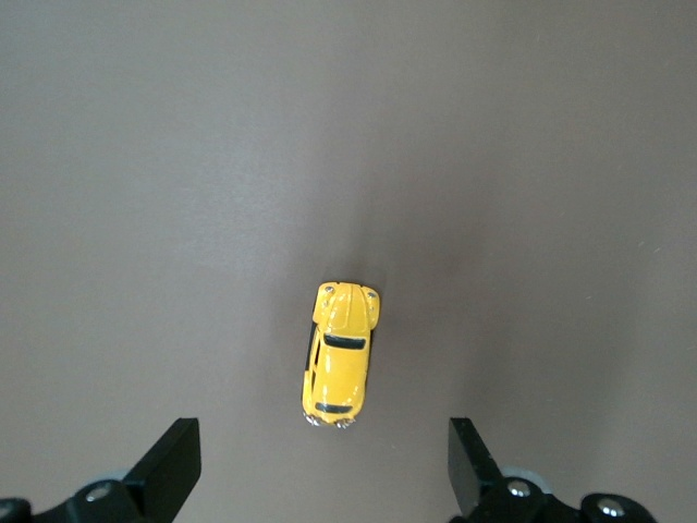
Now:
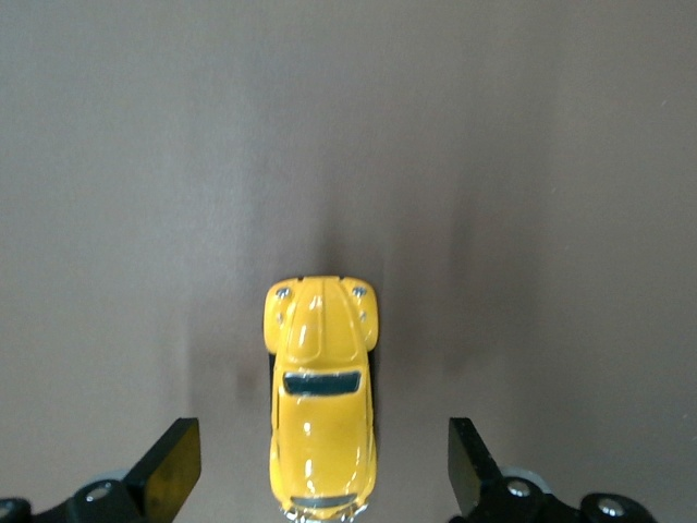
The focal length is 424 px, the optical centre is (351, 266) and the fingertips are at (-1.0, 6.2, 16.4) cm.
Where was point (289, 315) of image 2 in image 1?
[331, 302]
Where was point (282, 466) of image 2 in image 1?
[314, 387]
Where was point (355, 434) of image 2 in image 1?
[356, 375]
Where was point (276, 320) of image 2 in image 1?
[323, 304]
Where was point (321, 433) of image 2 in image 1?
[338, 369]
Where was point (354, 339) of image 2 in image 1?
[365, 321]
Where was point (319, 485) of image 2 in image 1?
[329, 399]
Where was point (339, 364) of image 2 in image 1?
[354, 333]
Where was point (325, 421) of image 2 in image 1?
[341, 362]
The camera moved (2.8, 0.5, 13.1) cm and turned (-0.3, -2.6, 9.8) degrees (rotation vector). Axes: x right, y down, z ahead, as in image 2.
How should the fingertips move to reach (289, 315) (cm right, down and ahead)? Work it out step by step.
Match in image 1: (331, 302)
Lens distortion: small
Without the rotation = (331, 302) rotated by (0.3, 2.6, -9.8) degrees = (356, 301)
Parallax in x = 356 - 289 = 67 px
Pixels from centre = 356 - 351 = 5 px
Depth = (focal length * move right - pixels from centre * move ahead) / parallax = (424 * 2.8 - 5 * 13.1) / 67 = (1187.2 - 65.5) / 67 = 1121.7 / 67 = 16.7 cm
Right of the camera = (x - centre x) * depth / focal length = (289 - 351) * 16.7 / 424 = -2.4 cm
Down from the camera = (y - centre y) * depth / focal length = (315 - 266) * 16.7 / 424 = 1.9 cm
Offset = (right, down, depth) - fingertips = (-2.4, 1.9, 16.7) - (-1.0, 6.2, 16.4) = (-1.4, -4.3, 0.3) cm
Between the fingers? no
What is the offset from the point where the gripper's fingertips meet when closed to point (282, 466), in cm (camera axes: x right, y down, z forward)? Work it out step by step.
Match in image 1: (314, 387)
Lens distortion: small
Without the rotation = (314, 387) rotated by (0.3, 2.6, -9.8) degrees = (354, 387)
Parallax in y = 387 - 466 = -79 px
Pixels from centre = 387 - 266 = 121 px
Depth = (focal length * move down - pixels from centre * move ahead) / parallax = (424 * 0.5 - 121 * 13.1) / (-79) = (212 - 1585.1) / (-79) = -1373.1 / (-79) = 17.4 cm
Right of the camera ≈ -2.9 cm
Down from the camera ≈ 8.4 cm
Offset = (right, down, depth) - fingertips = (-2.9, 8.4, 17.4) - (-1.0, 6.2, 16.4) = (-1.9, 2.2, 1.0) cm
Between the fingers? no
